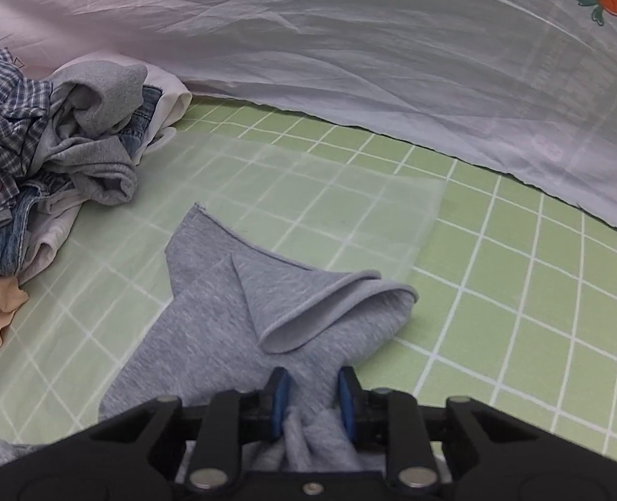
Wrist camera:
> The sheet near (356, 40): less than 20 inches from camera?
yes
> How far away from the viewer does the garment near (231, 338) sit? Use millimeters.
Around 158 millimeters.
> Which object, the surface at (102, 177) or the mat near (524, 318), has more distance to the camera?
The more distant is the surface at (102, 177).
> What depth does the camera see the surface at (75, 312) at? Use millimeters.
It's 216 millimeters away.
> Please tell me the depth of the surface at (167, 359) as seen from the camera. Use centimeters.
It's about 15.5 centimeters away.
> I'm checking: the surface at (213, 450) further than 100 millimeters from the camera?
no
